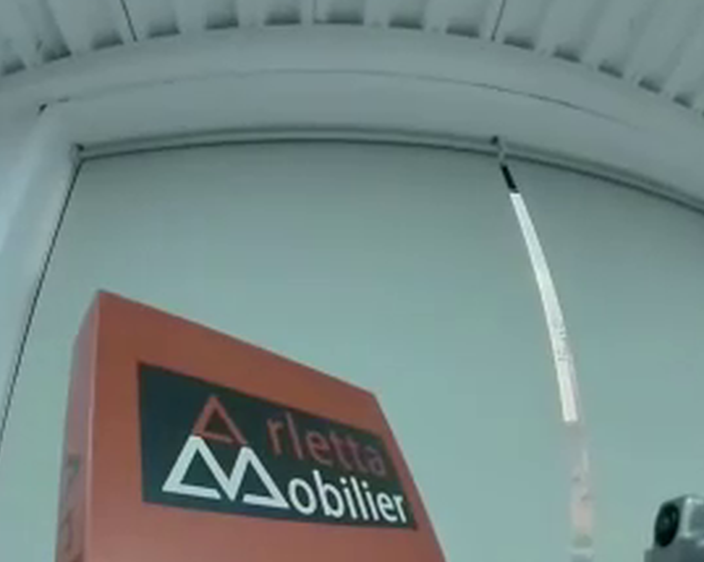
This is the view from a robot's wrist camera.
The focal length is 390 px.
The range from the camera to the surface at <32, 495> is 71 centimeters.
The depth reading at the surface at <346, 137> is 167 centimeters.
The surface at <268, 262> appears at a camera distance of 127 centimeters.
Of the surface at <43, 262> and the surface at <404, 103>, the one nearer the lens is the surface at <43, 262>.
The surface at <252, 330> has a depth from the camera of 113 centimeters.
